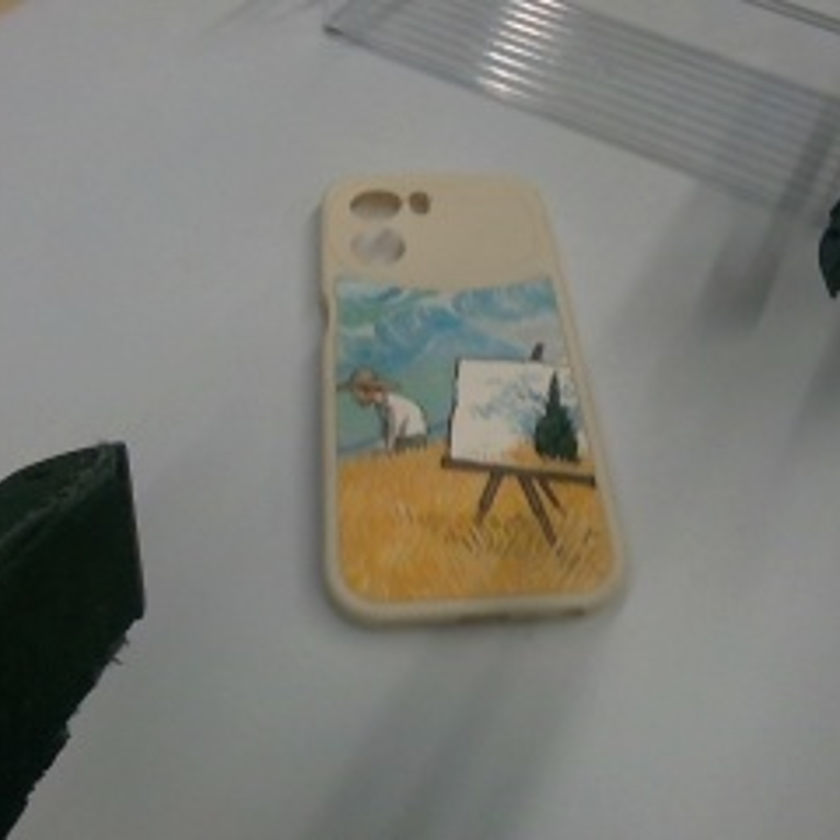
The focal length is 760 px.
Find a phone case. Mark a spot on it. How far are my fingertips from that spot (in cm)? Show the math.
Where the fingertips would meet: pixel (506, 470), depth ≈ 11.4 cm
Phone case: pixel (474, 533), depth ≈ 20.2 cm
Ahead = object depth − fingertip depth = 20.2 − 11.4 = 8.8 cm
Right of the fingertips ≈ -0.1 cm
Down from the fingertips ≈ 2.3 cm
Straight-line distance = √(ahead² + right² + down²) = √(8.8² + (-0.1)² + 2.3²) = 9.1 cm
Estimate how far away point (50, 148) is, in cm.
29.0
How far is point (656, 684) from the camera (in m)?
0.20
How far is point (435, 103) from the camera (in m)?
0.33
